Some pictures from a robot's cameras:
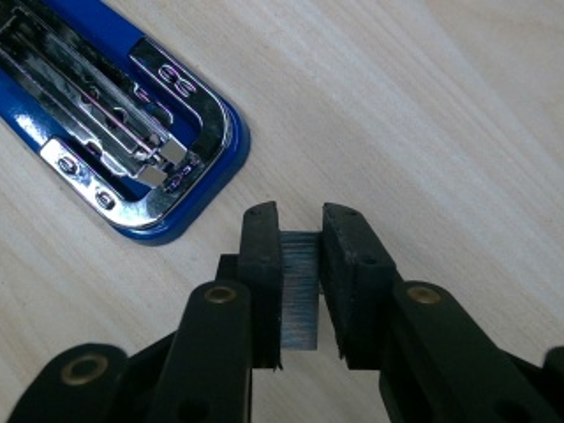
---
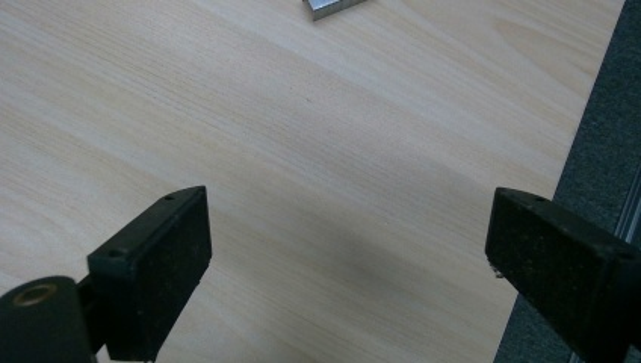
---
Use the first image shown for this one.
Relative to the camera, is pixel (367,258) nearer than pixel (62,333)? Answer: yes
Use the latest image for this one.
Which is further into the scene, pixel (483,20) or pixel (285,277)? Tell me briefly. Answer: Pixel (483,20) is further.
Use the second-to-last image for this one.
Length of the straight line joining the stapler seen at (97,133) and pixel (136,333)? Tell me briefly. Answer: About 0.070 m.
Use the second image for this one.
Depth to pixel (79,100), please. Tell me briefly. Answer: Somewhere near 0.148 m.
